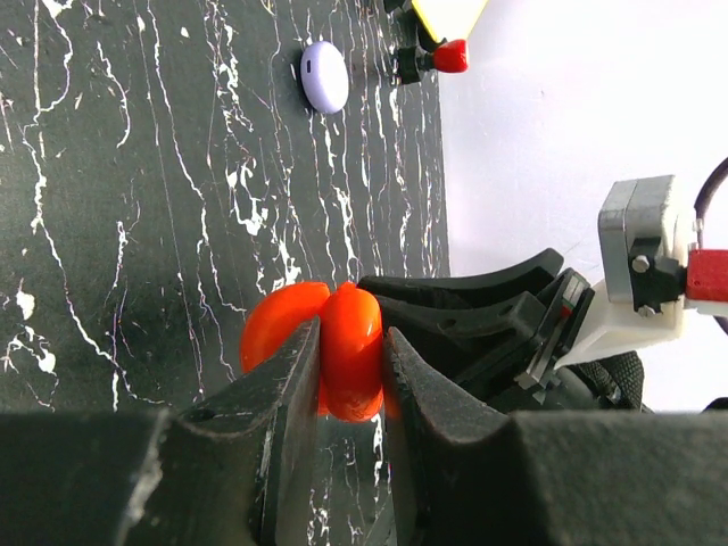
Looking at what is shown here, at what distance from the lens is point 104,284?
0.176 m

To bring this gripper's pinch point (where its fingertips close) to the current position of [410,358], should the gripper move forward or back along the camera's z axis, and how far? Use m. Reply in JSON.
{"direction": "back", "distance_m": 0.041}

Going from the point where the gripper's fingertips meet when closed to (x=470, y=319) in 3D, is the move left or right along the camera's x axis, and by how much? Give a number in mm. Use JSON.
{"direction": "right", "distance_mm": 56}

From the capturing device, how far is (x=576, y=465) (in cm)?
3.1

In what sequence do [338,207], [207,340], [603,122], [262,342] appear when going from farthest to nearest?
[603,122] → [338,207] → [207,340] → [262,342]

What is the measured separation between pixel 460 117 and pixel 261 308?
0.677 meters

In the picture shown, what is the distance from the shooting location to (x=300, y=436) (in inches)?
3.91

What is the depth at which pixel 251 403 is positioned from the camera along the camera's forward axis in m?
0.081

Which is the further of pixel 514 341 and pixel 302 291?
pixel 514 341

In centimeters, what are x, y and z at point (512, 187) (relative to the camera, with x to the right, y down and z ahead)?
(25.9, -14.7, 73.6)

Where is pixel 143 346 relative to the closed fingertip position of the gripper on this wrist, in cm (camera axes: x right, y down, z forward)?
(-9.0, 1.2, 4.3)

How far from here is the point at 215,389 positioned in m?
0.234

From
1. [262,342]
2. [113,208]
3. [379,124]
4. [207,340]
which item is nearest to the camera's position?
[262,342]

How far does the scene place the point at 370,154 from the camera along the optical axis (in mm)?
436

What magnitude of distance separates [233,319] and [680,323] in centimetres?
20.5

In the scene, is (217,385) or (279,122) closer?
(217,385)

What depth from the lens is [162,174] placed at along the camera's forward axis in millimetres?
203

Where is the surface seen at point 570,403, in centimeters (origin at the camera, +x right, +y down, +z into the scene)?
(10.0, 5.9, 20.7)

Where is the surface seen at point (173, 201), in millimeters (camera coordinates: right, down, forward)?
(-86, -35, 209)

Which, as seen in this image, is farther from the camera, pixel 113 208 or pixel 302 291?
pixel 113 208

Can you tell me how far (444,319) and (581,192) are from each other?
1.937 ft

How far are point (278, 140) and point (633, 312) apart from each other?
0.222 m

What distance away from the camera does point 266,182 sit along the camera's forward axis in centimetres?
27.7

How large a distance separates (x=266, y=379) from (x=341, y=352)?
0.043 meters

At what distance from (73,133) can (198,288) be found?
0.287ft

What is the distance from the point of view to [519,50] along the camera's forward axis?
0.685m

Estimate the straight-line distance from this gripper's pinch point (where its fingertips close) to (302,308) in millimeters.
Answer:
18
